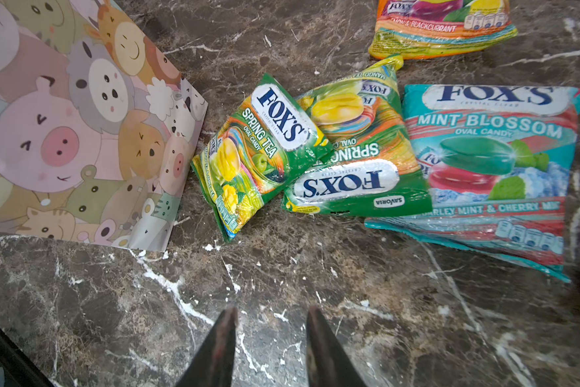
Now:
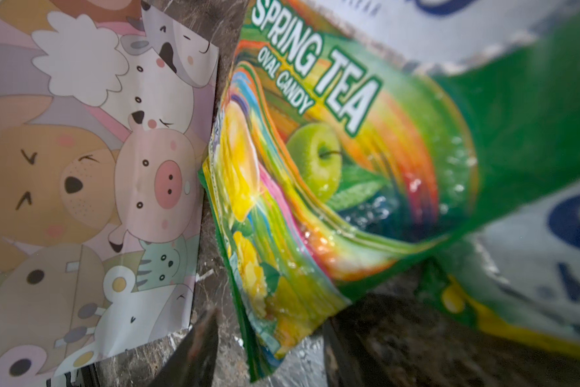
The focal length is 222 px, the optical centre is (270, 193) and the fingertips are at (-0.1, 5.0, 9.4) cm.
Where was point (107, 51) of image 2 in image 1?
[168, 97]
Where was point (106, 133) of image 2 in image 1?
[163, 133]
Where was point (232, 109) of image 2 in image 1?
[228, 141]
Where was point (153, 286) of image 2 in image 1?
[159, 216]
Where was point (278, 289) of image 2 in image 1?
[242, 200]
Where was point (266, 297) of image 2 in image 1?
[237, 205]
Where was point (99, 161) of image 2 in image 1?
[160, 145]
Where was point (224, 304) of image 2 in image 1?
[196, 233]
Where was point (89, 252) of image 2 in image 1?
[146, 185]
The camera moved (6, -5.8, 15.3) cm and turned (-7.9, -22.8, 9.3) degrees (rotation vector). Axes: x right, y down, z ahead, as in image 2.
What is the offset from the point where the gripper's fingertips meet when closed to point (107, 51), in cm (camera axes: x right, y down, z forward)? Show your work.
In image 1: (168, 97)
Lens distortion: small
With the camera's turn undone = (168, 97) rotated by (7.9, 22.8, -9.3) degrees = (244, 81)
Shift in x = 244 - 107 = 137 px
Pixels from centre = 244 - 270 = -26 px
Depth = (focal length * move right - pixels from centre * move ahead) / shift = (222 * 6 - (-26) * 15.3) / 137 = (1332 - (-397.8)) / 137 = 1729.8 / 137 = 12.6 cm
Right of the camera ~ -9.3 cm
Down from the camera ~ -7.6 cm
Offset = (right, down, depth) - fingertips = (-9.3, -7.6, 12.6) - (-0.1, 5.0, 9.4) = (-9.2, -12.6, 3.2) cm
Would closing now pinch that exact spot? no
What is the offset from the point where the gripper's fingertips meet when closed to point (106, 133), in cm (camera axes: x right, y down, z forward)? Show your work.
In image 1: (163, 133)
Lens distortion: small
With the camera's turn undone = (163, 133) rotated by (7.9, 22.8, -9.3) degrees = (246, 117)
Shift in x = 246 - 106 = 140 px
Pixels from centre = 246 - 270 = -24 px
Depth = (focal length * move right - pixels from centre * move ahead) / shift = (222 * 6 - (-24) * 15.3) / 140 = (1332 - (-367.2)) / 140 = 1699.2 / 140 = 12.1 cm
Right of the camera ~ -9.0 cm
Down from the camera ~ -3.1 cm
Offset = (right, down, depth) - fingertips = (-9.0, -3.1, 12.1) - (-0.1, 5.0, 9.4) = (-8.9, -8.1, 2.7) cm
Would closing now pinch that exact spot? no
